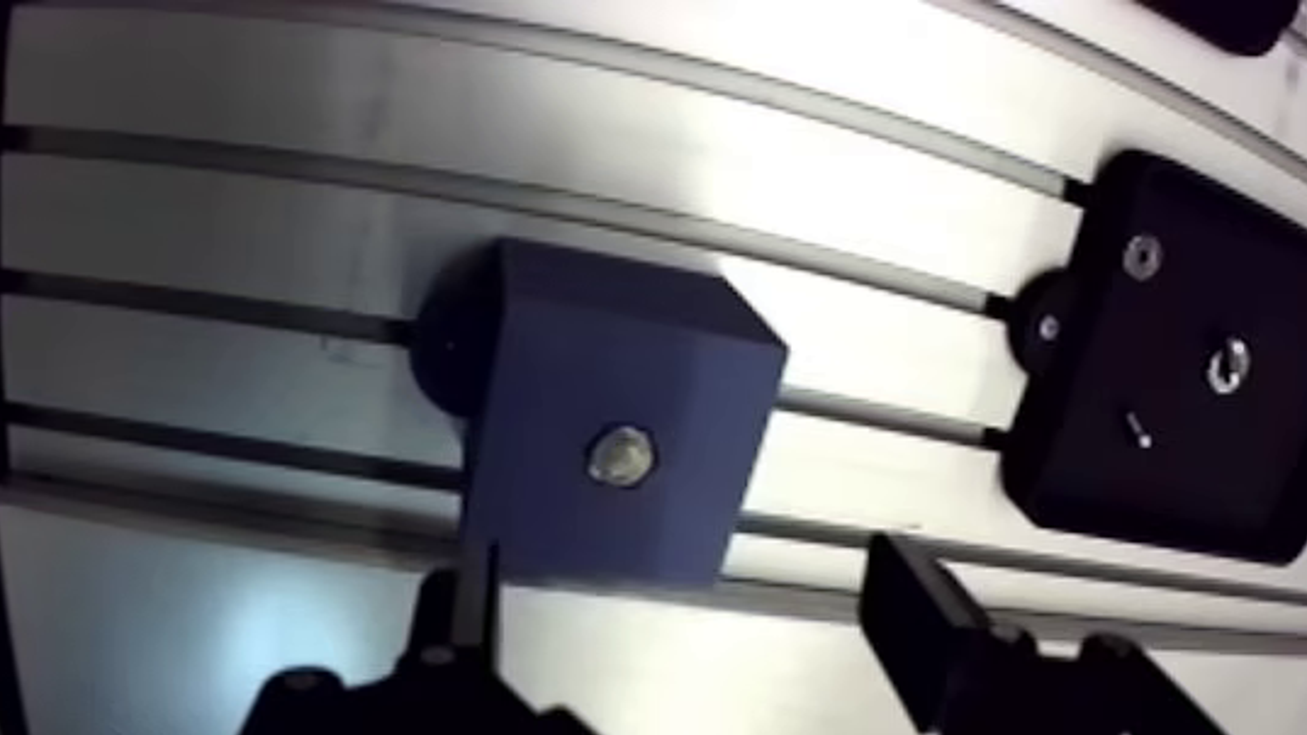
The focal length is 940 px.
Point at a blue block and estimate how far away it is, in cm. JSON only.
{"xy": [634, 346], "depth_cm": 23.1}
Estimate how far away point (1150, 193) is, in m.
0.28
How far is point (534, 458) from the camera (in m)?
0.24
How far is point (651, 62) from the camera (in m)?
0.27
